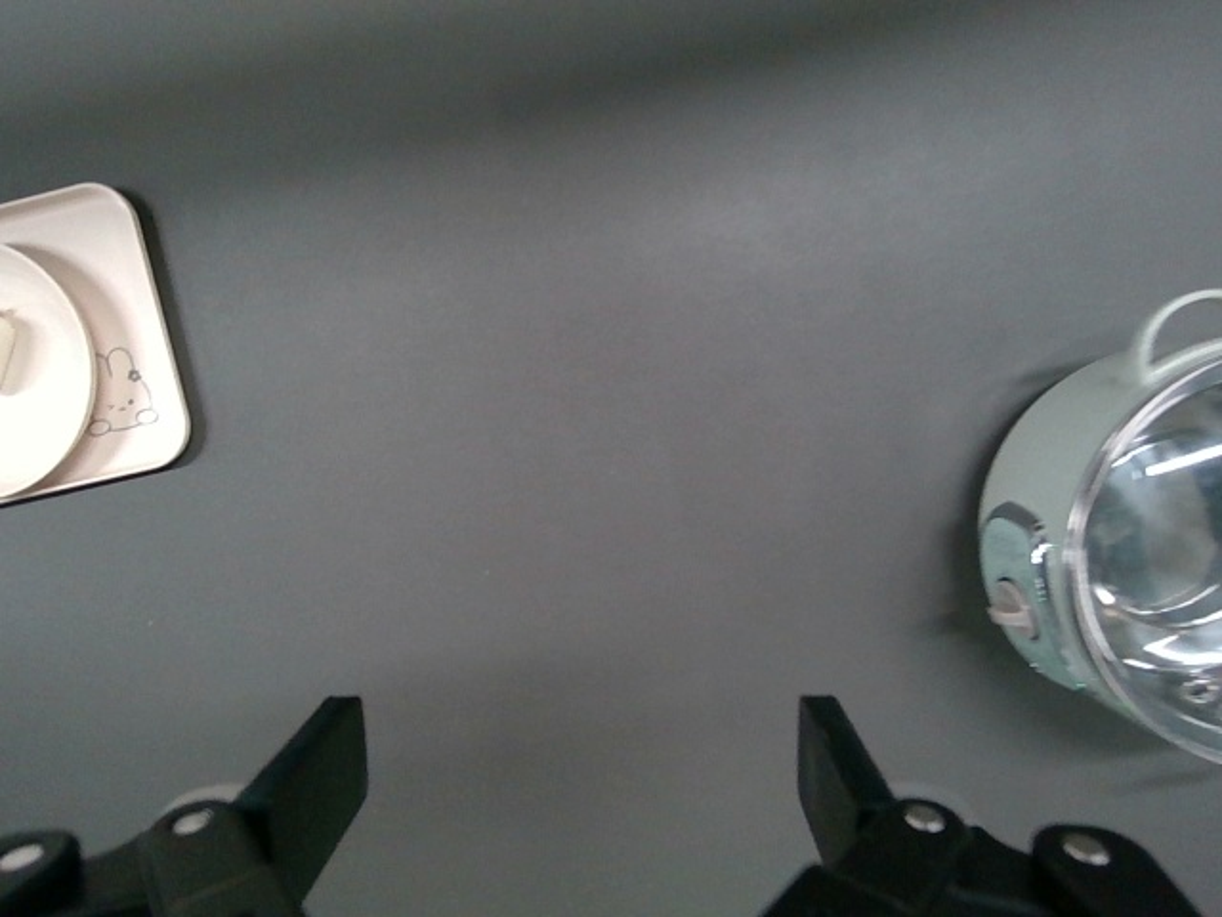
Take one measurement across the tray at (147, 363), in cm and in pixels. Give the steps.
Physical size ~ 23.1 cm
Edge pixels: (94, 186), (94, 484)
Apparent size = 484 - 186 = 298 px
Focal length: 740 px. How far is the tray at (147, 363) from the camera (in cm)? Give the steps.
Depth = focal length * physical size / apparent size = 740 * 23.1 / 298 = 57.4 cm
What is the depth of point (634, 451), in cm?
55.8
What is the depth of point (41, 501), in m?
0.59
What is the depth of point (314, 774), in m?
0.13
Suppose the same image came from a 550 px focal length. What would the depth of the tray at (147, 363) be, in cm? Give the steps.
Depth = focal length * physical size / apparent size = 550 * 23.1 / 298 = 42.6 cm
